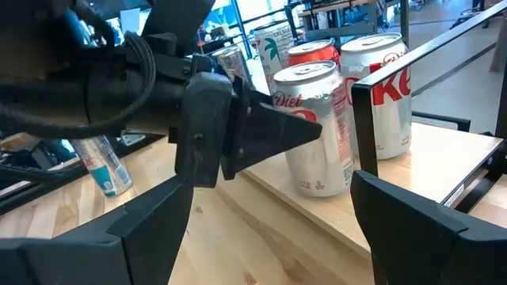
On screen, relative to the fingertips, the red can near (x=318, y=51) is higher.
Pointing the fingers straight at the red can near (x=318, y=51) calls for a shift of 6 cm to the right and 5 cm up.
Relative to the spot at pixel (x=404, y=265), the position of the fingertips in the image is higher.
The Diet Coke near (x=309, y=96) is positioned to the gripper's right.
